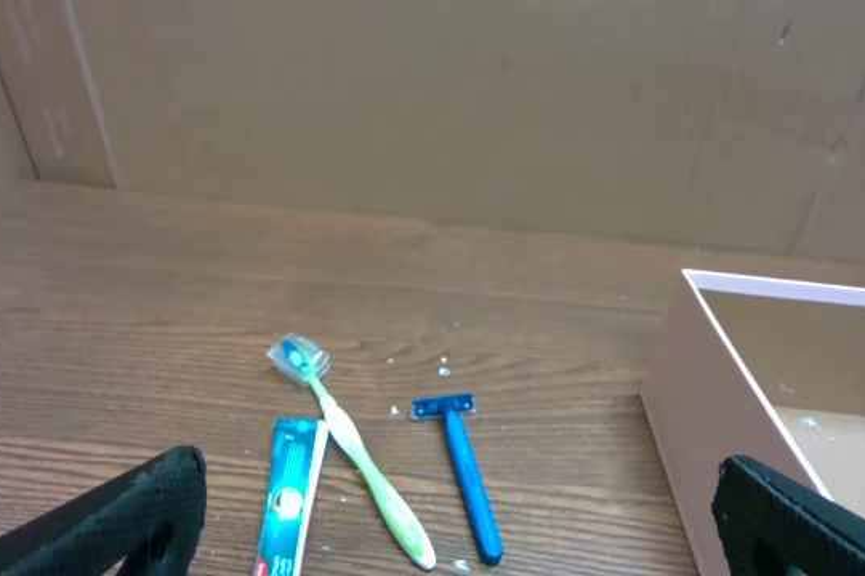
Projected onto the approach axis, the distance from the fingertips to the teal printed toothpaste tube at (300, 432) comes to 165 mm.
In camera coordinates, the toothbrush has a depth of 348 mm.
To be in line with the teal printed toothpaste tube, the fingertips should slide 96 mm to the left.
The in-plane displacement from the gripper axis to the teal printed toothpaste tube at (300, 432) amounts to 96 mm to the left and 136 mm down.
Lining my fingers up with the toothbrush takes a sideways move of 110 mm to the left.
